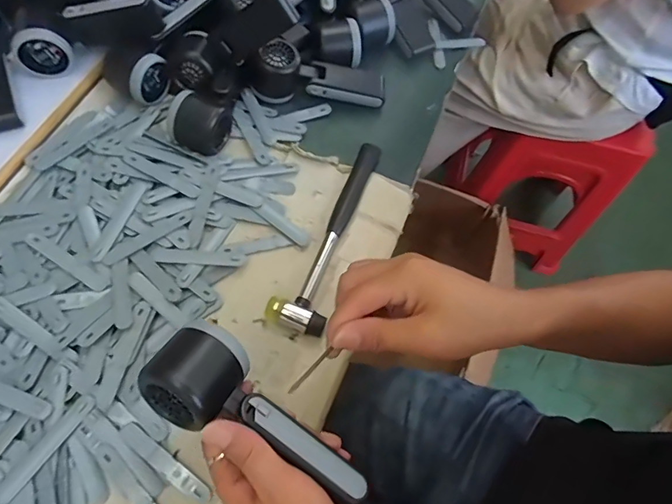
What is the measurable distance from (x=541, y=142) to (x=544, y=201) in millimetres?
550

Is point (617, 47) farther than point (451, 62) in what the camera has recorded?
Yes

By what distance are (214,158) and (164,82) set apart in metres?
0.122

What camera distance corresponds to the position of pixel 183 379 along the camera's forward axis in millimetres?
270

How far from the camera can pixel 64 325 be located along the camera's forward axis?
0.390 metres

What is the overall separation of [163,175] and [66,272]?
0.136m

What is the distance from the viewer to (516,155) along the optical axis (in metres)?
0.974

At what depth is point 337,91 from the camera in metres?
0.531

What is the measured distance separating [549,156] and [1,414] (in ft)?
3.260

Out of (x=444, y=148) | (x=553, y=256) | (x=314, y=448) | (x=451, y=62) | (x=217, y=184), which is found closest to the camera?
(x=314, y=448)

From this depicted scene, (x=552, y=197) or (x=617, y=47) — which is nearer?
(x=617, y=47)

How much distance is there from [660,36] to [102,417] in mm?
898

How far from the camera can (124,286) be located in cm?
40.7

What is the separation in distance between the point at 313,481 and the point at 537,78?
2.639 feet

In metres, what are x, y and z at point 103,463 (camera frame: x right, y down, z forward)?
(-0.195, 0.177, 0.358)

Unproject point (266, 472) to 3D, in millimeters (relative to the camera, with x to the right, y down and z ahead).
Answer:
(-43, 137, 267)

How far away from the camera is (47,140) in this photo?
47.4 centimetres

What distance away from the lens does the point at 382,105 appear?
54.4 centimetres

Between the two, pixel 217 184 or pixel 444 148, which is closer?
pixel 217 184

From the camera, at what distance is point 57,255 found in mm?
417

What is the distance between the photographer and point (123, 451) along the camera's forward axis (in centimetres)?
36.3

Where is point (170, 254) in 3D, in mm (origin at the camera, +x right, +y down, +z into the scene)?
(-169, 2, 436)

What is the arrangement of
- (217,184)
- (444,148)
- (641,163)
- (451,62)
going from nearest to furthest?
(217,184)
(451,62)
(641,163)
(444,148)
